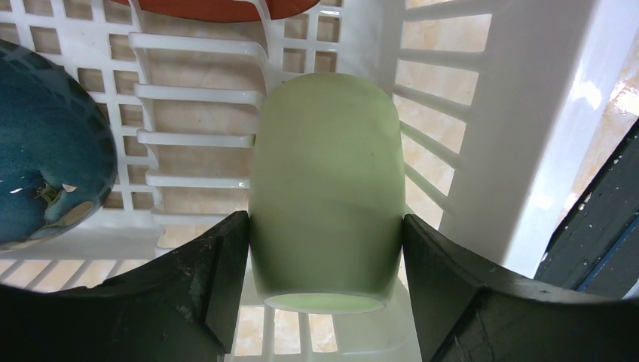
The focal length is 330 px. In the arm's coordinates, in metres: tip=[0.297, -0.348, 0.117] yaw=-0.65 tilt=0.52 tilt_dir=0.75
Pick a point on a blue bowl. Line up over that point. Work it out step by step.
Blue bowl: pixel (59, 156)
Spot straight below the gripper: (324, 223)
Offset right in the picture ≈ -0.135 m
Offset up in the picture ≈ 0.024 m
Picture right, in the arm's axes = (cos(yaw), sin(yaw)) = (cos(-0.65), sin(-0.65)) = (0.796, -0.605)
Picture up, in the arm's axes = (-sin(yaw), cos(yaw)) = (0.605, 0.796)
Move = offset right * picture right + offset up * picture up = -0.135 * (0.796, -0.605) + 0.024 * (0.605, 0.796) = (-0.093, 0.101) m
New position = tip + move = (0.297, -0.348) + (-0.093, 0.101) = (0.204, -0.247) m
Length of the move = sqrt((-0.093)^2 + 0.101^2) = 0.137 m
Lined up to begin with (within 0.02 m)? 0.137 >= 0.02, so no
